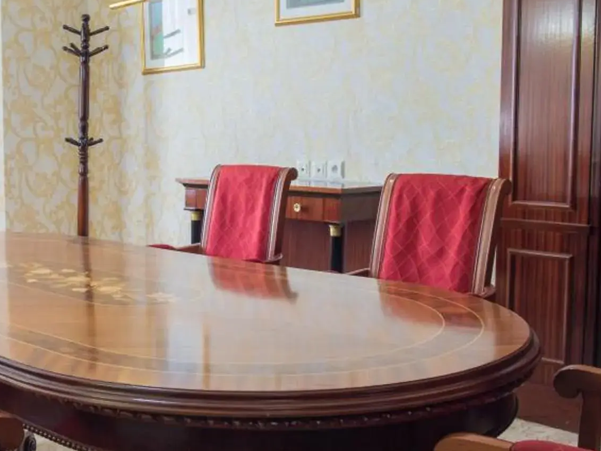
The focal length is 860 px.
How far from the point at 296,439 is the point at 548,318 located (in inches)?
95.3

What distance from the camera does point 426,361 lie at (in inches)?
62.5

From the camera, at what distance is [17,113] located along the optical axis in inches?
198

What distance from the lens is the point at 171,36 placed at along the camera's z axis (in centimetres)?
498

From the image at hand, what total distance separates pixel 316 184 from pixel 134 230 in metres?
1.72

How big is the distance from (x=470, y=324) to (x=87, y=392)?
0.85 meters

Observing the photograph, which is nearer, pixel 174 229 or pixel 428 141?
pixel 428 141

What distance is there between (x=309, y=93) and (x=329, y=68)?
0.57ft

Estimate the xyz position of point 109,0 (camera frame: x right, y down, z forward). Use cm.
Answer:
(-122, -143, 535)

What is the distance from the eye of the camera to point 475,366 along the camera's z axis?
157 centimetres

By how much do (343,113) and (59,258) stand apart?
2028 mm

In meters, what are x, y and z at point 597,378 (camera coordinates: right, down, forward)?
(0.55, 0.29, 1.79)

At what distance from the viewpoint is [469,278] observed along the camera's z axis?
2.68 metres

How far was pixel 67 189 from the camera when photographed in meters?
5.36

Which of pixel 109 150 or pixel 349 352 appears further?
pixel 109 150

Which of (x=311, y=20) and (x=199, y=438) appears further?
(x=311, y=20)

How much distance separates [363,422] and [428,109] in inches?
110

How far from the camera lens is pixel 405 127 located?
4102 mm

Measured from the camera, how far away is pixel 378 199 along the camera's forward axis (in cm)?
380

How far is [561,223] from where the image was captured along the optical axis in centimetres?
353

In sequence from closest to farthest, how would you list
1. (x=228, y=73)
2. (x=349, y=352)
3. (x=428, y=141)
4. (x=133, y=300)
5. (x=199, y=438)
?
(x=199, y=438), (x=349, y=352), (x=133, y=300), (x=428, y=141), (x=228, y=73)

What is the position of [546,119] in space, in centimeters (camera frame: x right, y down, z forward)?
(92, -41, 353)

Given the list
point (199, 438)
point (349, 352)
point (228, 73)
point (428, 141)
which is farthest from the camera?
point (228, 73)
